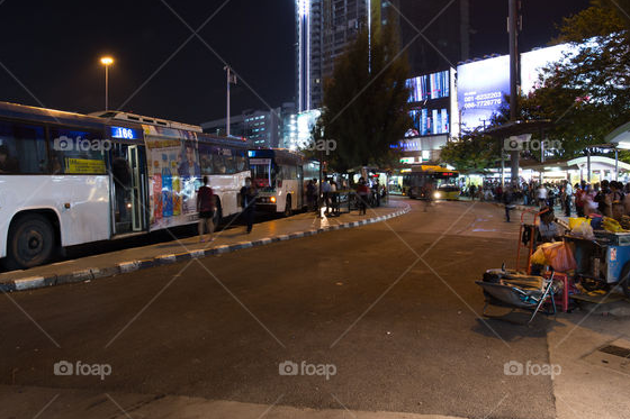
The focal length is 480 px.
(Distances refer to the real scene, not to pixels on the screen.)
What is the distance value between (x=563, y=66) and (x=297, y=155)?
14.0 metres

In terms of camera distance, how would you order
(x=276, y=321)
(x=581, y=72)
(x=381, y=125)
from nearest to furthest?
(x=276, y=321) < (x=581, y=72) < (x=381, y=125)

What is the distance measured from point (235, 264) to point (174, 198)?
467 centimetres

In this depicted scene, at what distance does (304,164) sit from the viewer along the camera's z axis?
2624 cm

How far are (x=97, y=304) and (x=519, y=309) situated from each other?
18.8ft

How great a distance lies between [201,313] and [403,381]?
2950 mm

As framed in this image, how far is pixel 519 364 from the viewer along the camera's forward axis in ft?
15.6

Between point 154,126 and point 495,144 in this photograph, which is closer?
point 154,126

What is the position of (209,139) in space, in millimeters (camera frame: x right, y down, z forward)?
(-3583, -2405, 15697)

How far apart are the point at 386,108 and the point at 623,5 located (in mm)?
18927

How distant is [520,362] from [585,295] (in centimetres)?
252

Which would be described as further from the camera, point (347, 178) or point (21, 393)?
point (347, 178)

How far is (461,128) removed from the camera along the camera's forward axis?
64.8 meters

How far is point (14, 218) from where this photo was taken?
8844 mm

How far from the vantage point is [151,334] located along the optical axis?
543 cm

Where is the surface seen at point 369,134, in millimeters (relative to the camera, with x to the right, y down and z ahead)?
(4029, -5854, 35951)

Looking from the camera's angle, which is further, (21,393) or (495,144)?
(495,144)

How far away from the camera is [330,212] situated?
2215cm

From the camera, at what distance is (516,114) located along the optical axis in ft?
60.8

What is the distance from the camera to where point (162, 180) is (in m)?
13.1

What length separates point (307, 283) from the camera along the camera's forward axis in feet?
26.7

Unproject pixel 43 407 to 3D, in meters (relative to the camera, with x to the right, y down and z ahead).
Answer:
(-2.11, 1.51, 3.69)

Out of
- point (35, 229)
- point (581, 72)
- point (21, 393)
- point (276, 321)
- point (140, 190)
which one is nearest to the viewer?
point (21, 393)
